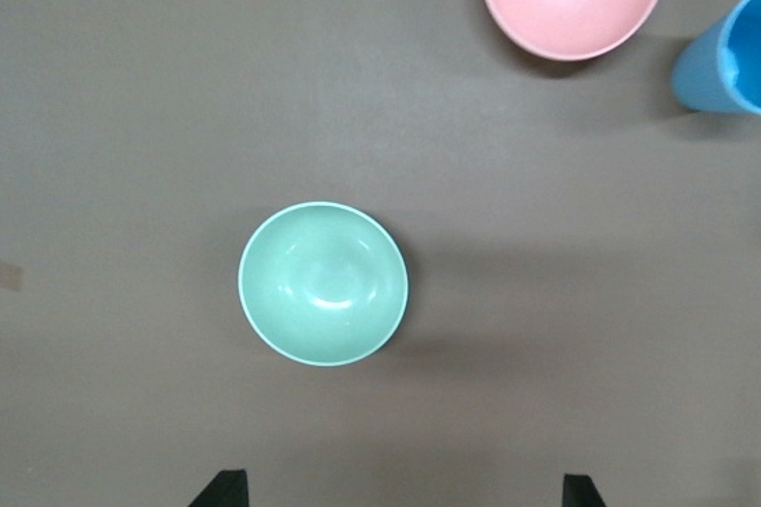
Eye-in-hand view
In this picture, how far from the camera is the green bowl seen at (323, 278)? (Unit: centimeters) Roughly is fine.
47 cm
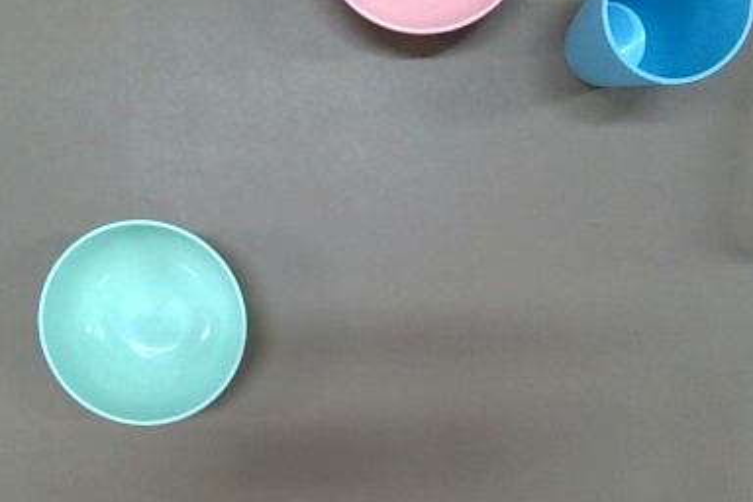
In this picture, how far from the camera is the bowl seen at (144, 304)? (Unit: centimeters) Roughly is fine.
53 cm
